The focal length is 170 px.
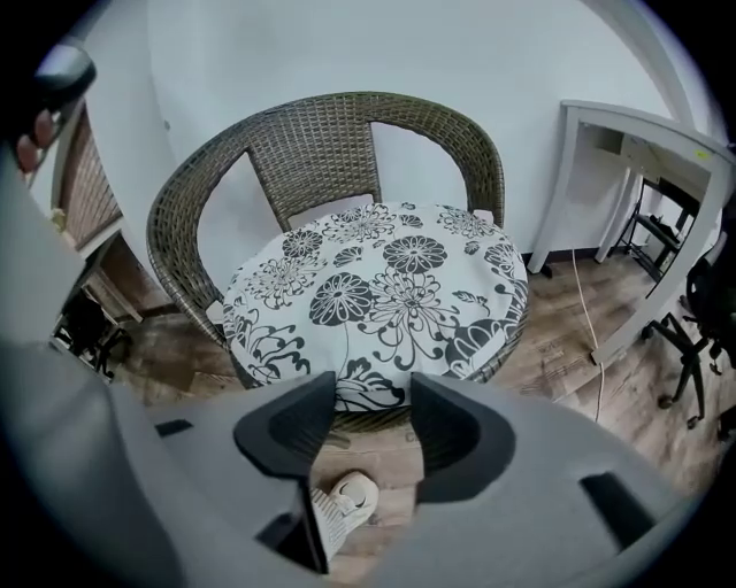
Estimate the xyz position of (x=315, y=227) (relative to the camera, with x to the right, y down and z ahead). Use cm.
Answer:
(-11.2, -13.4, 35.2)

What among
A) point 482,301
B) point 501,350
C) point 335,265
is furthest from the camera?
point 335,265

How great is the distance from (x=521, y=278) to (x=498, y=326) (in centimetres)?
6.9

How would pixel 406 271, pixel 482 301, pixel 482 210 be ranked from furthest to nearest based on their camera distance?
1. pixel 482 210
2. pixel 406 271
3. pixel 482 301

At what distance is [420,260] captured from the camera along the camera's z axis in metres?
0.21

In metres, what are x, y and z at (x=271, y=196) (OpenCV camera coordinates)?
(-0.205, -0.200, 0.318)

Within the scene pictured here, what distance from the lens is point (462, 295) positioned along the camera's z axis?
143mm

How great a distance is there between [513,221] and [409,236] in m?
0.61

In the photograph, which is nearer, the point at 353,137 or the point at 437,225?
the point at 437,225

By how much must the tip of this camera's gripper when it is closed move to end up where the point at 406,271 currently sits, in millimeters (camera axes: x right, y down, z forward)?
(51, -74, 86)

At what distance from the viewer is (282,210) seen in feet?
1.11

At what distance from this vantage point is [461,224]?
0.829ft

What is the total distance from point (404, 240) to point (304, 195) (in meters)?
0.26

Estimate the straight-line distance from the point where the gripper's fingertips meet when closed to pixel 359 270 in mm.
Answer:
125

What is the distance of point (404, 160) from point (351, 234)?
11.28 inches

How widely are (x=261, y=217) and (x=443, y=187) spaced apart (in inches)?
22.63

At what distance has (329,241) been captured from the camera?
0.31 meters

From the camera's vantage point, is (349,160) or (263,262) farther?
(349,160)

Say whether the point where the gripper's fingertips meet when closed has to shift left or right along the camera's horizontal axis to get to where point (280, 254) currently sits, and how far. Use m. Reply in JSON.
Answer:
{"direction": "left", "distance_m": 0.148}

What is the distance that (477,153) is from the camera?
220mm

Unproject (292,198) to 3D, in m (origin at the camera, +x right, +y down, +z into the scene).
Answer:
(-0.165, -0.203, 0.338)

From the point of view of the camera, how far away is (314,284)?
20.5 cm

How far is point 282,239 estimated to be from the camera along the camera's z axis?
318mm

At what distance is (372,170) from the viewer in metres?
0.36

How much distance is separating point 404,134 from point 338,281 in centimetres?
43.3
